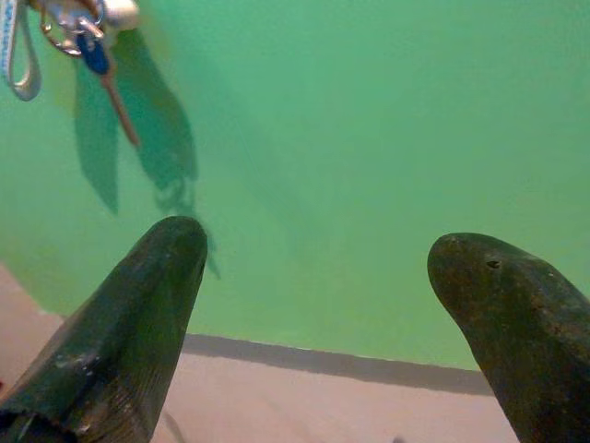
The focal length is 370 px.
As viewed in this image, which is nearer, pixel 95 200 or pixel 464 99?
pixel 464 99

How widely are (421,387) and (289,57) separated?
0.280m

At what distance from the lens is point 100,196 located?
0.771 ft

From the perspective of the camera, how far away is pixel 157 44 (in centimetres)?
17.0

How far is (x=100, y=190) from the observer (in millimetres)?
232

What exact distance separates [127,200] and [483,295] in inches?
8.35

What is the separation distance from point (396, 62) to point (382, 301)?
147 millimetres

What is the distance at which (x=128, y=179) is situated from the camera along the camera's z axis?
0.222 metres

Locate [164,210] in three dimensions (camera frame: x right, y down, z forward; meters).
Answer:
(-0.081, -0.004, 0.232)

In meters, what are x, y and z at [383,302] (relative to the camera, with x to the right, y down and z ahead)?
(0.057, 0.054, 0.241)

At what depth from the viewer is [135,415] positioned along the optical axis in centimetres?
6.4

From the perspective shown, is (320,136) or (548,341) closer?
(548,341)

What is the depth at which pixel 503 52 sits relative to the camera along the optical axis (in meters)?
0.145

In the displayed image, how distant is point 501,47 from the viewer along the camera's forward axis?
0.144 metres

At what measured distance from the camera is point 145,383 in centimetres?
6.6

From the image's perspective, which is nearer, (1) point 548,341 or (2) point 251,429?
(1) point 548,341

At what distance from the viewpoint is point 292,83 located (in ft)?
0.555

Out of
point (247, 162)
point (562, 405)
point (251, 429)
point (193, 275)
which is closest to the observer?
point (562, 405)

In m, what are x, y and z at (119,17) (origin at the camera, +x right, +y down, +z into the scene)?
(-0.069, -0.079, 0.146)

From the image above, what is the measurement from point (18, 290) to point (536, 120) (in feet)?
1.360

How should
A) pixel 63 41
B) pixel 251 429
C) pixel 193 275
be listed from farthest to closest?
pixel 251 429 > pixel 63 41 > pixel 193 275

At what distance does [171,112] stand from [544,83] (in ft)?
0.549

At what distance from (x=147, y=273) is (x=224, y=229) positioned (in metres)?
0.162
